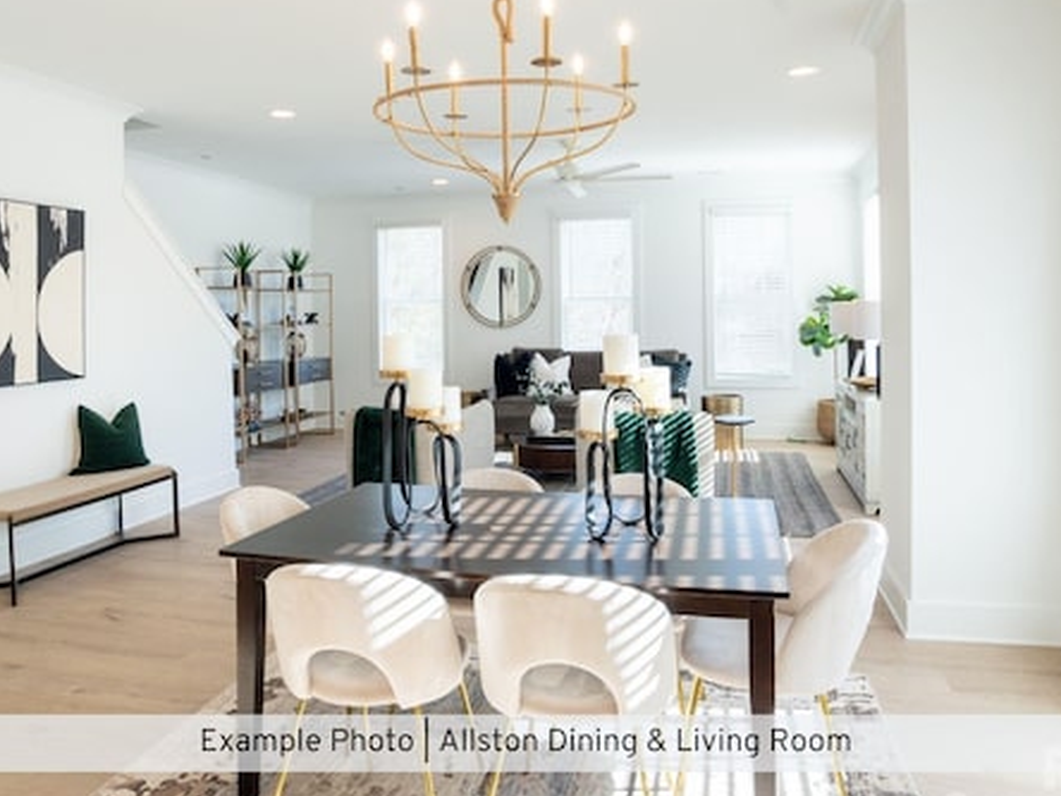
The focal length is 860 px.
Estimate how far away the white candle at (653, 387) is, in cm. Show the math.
Opposite edges: (653, 365), (653, 413)
Actual size ≈ 13.9 cm
Apparent size = 413 − 365 = 48 px
Distance = focal length × actual size ÷ apparent size = 860 × 13.9 ÷ 48 = 249.0 cm
